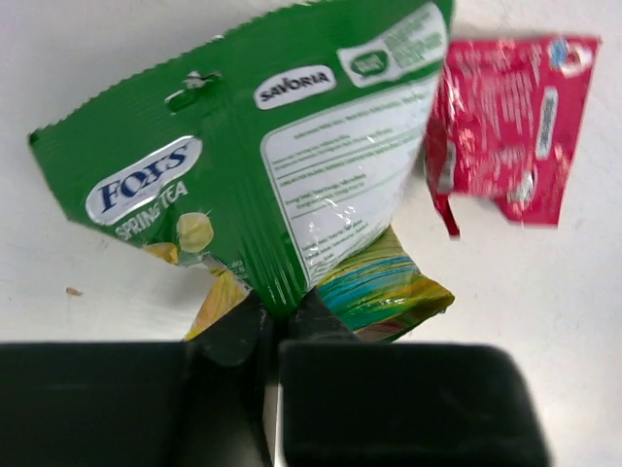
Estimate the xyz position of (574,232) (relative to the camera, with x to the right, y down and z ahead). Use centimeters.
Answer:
(16.3, -0.3, 22.6)

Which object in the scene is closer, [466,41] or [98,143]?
[98,143]

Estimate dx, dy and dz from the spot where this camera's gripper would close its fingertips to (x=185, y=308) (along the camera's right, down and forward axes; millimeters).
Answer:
(-55, 20, 45)

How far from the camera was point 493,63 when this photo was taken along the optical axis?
15.5cm

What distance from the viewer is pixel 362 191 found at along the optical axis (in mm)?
106

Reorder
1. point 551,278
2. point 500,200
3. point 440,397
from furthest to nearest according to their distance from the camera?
point 551,278
point 500,200
point 440,397

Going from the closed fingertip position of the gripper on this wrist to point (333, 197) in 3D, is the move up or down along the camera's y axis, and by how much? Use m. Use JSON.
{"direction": "up", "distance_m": 0.027}

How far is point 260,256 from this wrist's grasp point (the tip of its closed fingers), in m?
0.048

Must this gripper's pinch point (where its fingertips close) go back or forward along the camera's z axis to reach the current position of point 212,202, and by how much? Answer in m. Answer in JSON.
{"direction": "back", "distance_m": 0.045}

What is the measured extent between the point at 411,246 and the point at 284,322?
0.127 meters

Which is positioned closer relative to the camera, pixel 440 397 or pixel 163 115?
pixel 440 397

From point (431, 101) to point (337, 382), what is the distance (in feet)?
0.318

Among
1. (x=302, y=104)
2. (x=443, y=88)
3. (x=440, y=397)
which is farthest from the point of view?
(x=443, y=88)

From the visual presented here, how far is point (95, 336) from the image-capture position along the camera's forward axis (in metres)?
0.190

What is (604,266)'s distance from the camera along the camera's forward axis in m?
0.245

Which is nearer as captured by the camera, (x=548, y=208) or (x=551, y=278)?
(x=548, y=208)

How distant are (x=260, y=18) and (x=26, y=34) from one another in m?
0.090

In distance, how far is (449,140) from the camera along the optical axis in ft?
0.500

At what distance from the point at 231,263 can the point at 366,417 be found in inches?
3.12

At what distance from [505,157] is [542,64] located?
0.047 m

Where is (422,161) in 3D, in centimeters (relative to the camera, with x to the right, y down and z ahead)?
(5.7, -3.6, 18.4)

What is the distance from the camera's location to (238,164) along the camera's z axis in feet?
0.336

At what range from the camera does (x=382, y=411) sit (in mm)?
30

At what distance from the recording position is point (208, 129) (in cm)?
10.4

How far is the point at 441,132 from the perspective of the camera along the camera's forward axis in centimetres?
15.3

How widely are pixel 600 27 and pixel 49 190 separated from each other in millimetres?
252

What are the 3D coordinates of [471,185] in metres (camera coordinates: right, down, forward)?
(0.072, -0.022, 0.162)
